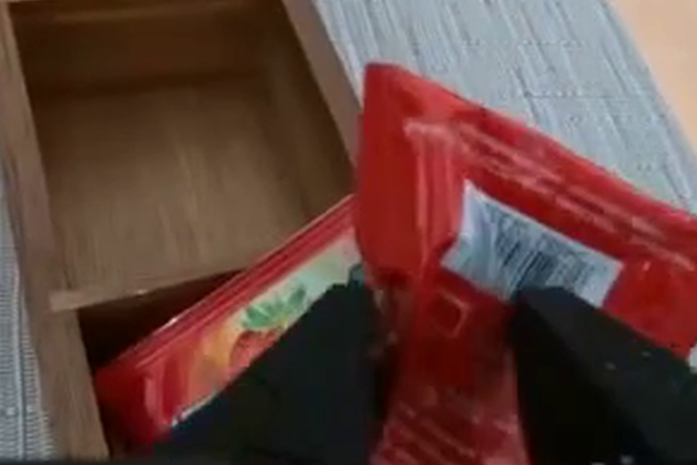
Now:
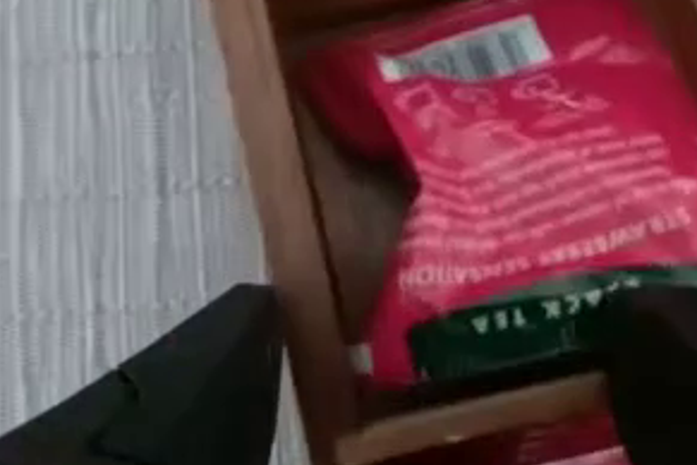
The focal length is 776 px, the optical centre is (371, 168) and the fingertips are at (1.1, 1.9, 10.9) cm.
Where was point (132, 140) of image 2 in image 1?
out of view
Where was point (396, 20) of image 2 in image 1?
[120, 94]
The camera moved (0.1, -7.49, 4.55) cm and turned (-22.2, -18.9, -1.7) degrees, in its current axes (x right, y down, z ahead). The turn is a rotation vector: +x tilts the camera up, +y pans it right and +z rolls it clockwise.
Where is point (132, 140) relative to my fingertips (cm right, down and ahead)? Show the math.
Match in image 1: out of view, so can't triangulate
Depth by eye ≈ 15.8 cm
Right of the camera = (x - centre x) · depth / focal length = (132 - 371) · 15.8 / 776 = -4.9 cm
Down from the camera = (y - centre y) · depth / focal length = (140 - 168) · 15.8 / 776 = -0.6 cm
From the fingertips = (right, down, depth) - fingertips = (-4.9, -0.6, 15.8) - (1.1, 1.9, 10.9) = (-6.0, -2.5, 4.9) cm
If I closed now, would that point be between the fingertips? no
